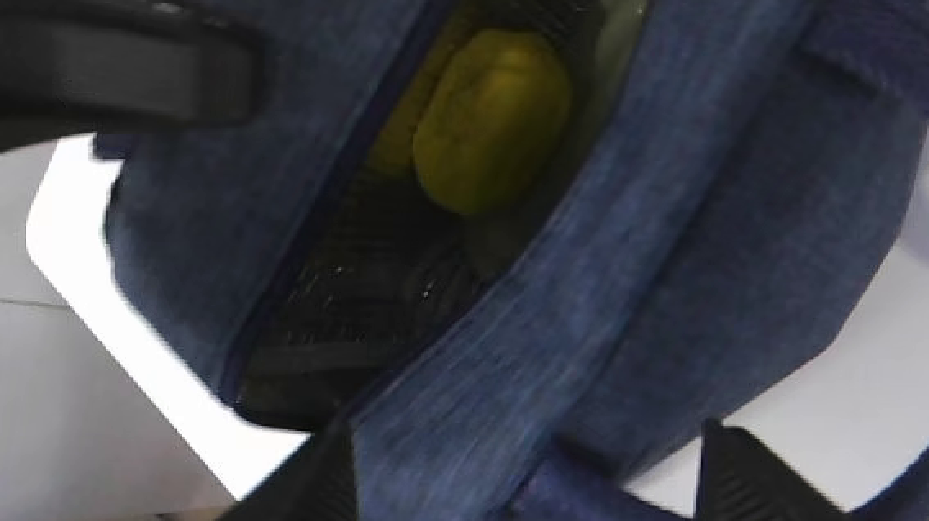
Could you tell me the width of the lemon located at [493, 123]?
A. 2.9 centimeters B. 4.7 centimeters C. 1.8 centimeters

B

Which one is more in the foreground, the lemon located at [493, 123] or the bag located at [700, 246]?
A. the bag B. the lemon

A

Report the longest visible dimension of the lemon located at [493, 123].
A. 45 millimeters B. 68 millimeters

B

